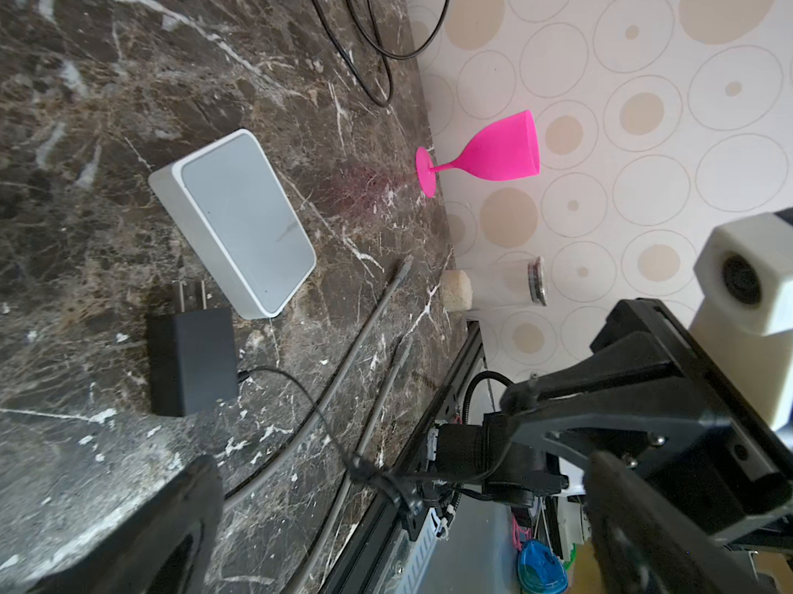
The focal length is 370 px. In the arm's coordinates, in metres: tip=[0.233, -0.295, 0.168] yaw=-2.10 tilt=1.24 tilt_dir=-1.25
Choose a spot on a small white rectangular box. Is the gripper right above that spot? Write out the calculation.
Small white rectangular box: at (220, 193)
Going straight down, the gripper lands at: (75, 445)
Gap right in the picture ≈ 0.033 m
Gap up in the picture ≈ 0.125 m
Picture right, in the arm's axes = (cos(yaw), sin(yaw)) = (cos(-2.10), sin(-2.10)) = (-0.505, -0.863)
Picture up, in the arm's axes = (-sin(yaw), cos(yaw)) = (0.863, -0.505)
Move = gap right · picture right + gap up · picture up = 0.033 · (-0.505, -0.863) + 0.125 · (0.863, -0.505) = (0.091, -0.092) m
Goal = tip + move = (0.233, -0.295) + (0.091, -0.092) = (0.324, -0.387) m
Distance to move = √(0.091² + (-0.092)²) = 0.129 m
Lined up (within 0.02 m)? 0.129 ≥ 0.02, so no
